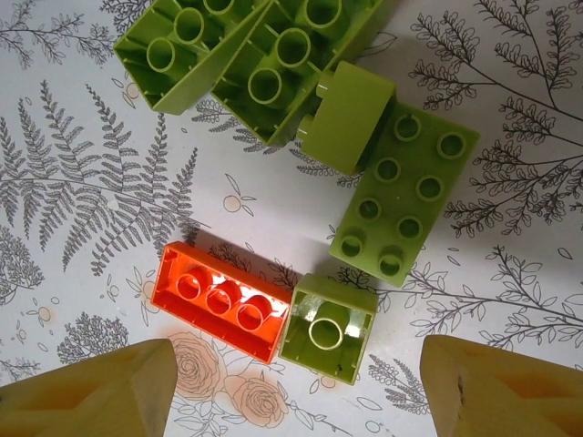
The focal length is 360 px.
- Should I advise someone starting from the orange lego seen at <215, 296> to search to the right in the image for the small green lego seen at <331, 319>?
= yes
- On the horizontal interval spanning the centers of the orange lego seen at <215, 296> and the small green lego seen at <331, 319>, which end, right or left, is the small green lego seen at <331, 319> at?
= right
